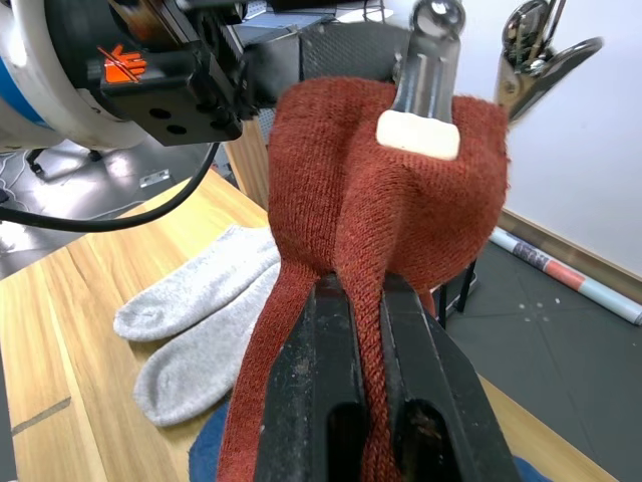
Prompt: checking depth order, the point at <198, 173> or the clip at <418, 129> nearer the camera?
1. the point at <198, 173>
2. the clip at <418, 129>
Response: 2. the clip at <418, 129>

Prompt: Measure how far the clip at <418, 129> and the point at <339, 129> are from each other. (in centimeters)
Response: 2.3 centimeters

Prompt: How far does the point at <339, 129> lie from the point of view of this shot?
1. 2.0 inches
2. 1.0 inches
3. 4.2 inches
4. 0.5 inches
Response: 3. 4.2 inches

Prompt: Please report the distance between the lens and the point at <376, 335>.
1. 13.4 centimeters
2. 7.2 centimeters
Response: 2. 7.2 centimeters

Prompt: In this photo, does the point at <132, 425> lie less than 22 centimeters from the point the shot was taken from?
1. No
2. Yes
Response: 1. No

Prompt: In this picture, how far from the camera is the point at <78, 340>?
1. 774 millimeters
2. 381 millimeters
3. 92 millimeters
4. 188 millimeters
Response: 2. 381 millimeters

